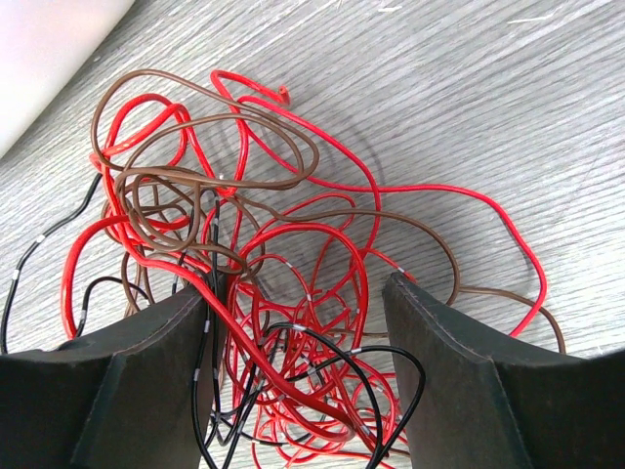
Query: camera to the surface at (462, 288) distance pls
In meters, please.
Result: 0.142 m
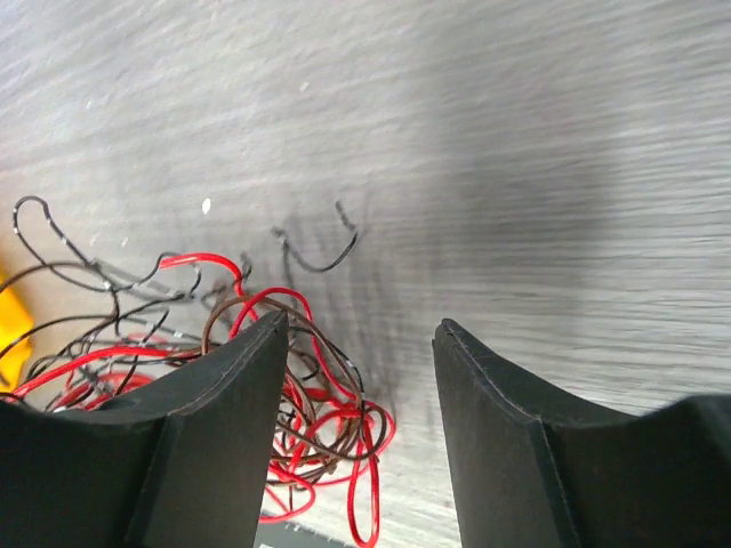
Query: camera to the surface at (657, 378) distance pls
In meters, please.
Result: 0.140 m
